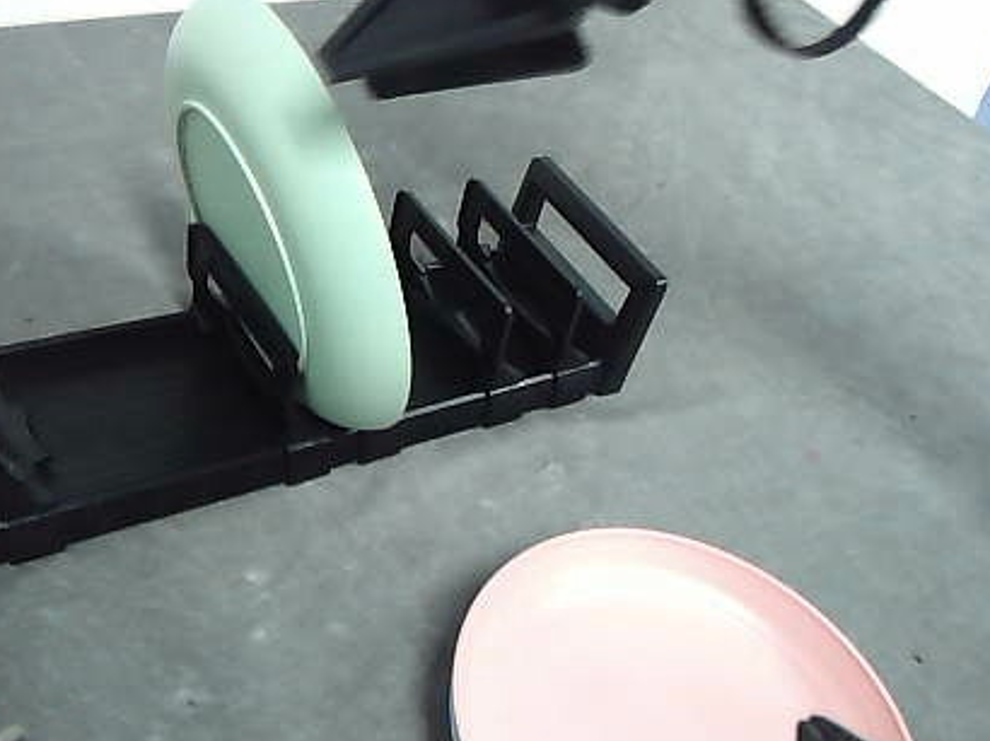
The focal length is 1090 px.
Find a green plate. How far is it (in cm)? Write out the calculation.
Position in the image: (276, 177)
Edges: (193, 6), (388, 424)
Size in the image = √((388 - 193)² + (424 - 6)²) = 461 px
Actual size ≈ 18.6 cm
Distance from the camera = focal length × actual size / size in the image = 1090 × 18.6 / 461 = 44.0 cm
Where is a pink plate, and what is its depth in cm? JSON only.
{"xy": [633, 684], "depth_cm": 48.6}
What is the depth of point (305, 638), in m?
0.47
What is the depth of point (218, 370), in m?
0.56
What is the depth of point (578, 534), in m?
0.51
